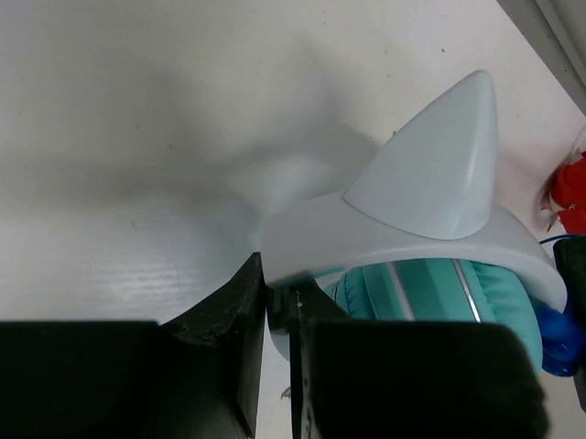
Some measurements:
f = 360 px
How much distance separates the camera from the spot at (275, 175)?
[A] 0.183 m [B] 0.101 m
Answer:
A
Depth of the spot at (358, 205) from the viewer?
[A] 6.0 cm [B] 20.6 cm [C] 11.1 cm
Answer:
C
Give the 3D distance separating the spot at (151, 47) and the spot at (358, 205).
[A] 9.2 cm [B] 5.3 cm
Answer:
A
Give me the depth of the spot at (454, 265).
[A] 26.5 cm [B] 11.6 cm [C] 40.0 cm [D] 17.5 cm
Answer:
B
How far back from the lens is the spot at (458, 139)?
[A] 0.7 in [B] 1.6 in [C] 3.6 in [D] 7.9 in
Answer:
C
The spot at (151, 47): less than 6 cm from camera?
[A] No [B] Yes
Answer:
A
